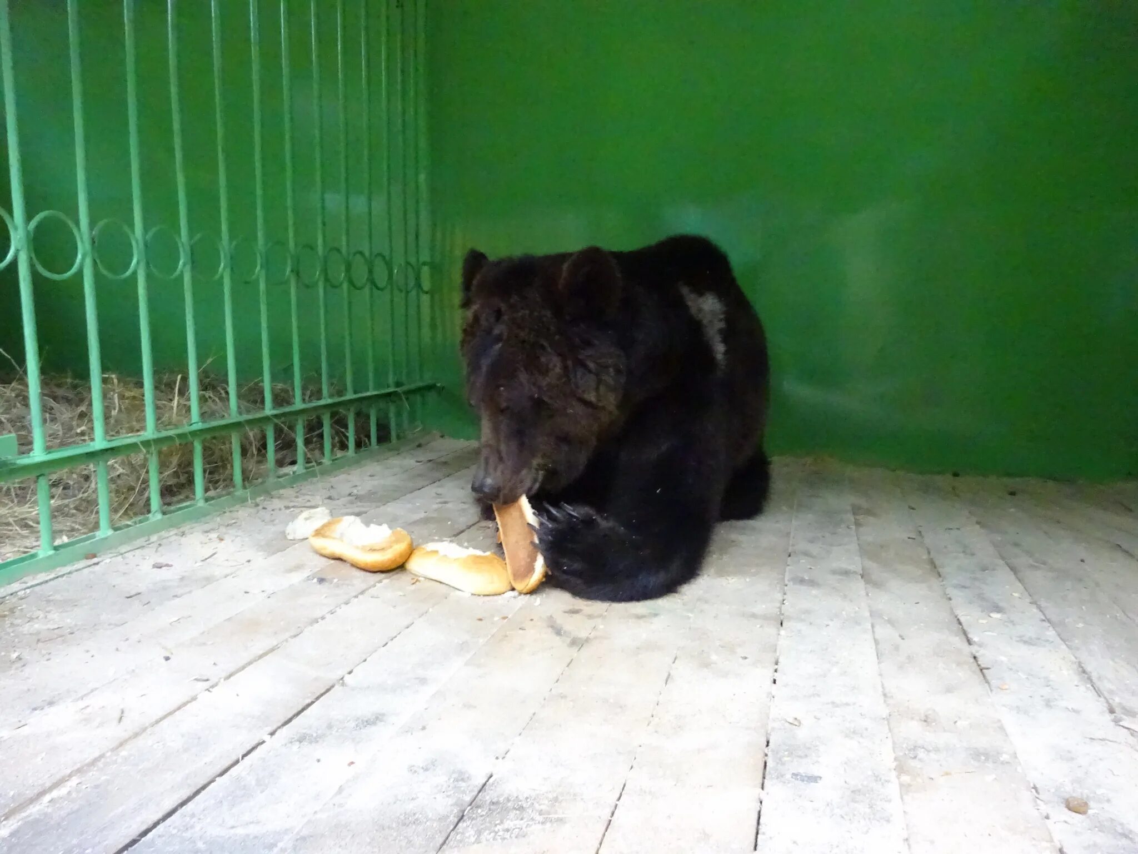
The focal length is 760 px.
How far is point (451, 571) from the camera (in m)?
1.883
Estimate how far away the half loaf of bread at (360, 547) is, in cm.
199.6
